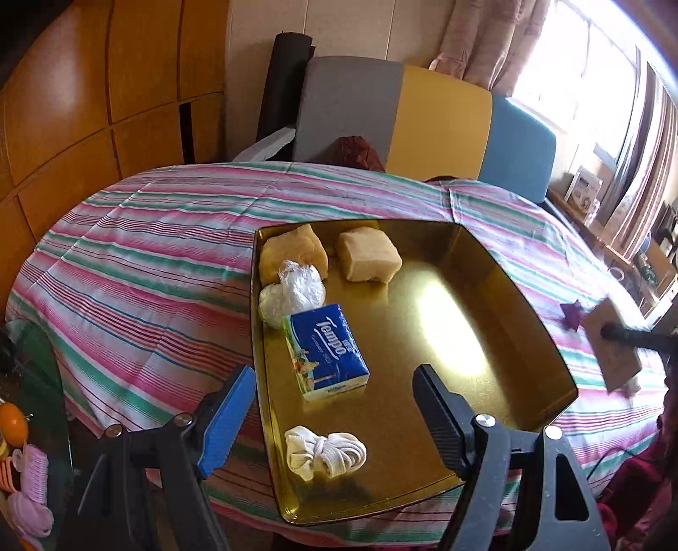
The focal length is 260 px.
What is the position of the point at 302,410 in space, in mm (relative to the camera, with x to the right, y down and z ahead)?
(-25, 92, 194)

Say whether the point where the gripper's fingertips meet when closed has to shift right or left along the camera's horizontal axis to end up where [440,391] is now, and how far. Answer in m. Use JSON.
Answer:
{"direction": "right", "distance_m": 0.041}

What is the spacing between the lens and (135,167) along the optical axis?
2.115ft

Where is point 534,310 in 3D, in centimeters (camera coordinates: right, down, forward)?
(21.6, 1.6, 21.8)

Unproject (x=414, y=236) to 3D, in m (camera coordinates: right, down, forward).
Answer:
(0.107, -0.078, 0.327)

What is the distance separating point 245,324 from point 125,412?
0.498 ft

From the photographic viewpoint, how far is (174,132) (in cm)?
77.1

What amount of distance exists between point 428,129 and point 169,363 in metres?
1.050

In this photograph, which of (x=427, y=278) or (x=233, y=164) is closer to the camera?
(x=427, y=278)

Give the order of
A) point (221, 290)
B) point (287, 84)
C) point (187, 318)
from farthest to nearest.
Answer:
point (287, 84) → point (221, 290) → point (187, 318)

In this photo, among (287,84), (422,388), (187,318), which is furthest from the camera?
(287,84)

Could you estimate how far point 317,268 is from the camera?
0.844 feet

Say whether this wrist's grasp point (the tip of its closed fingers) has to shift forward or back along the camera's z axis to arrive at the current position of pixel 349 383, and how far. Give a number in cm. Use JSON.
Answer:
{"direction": "forward", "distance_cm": 6.2}

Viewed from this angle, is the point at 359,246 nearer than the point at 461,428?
No

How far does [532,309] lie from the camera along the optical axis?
0.221 meters

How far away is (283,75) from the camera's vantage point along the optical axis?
2.570 feet

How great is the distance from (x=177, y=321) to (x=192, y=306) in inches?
0.98

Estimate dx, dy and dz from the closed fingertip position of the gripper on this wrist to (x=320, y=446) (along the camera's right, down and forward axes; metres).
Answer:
(-0.008, 0.064, 0.019)

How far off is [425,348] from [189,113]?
121.6 cm

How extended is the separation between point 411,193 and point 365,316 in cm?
34.2

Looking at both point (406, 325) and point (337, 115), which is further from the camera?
point (337, 115)

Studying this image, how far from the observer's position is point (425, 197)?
1.592 ft

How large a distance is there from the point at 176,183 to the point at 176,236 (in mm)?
231

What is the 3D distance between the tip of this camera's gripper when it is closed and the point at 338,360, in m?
0.066

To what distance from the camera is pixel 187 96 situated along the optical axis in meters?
0.737

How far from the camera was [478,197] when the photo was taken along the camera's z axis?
48.8cm

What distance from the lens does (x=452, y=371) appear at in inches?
8.97
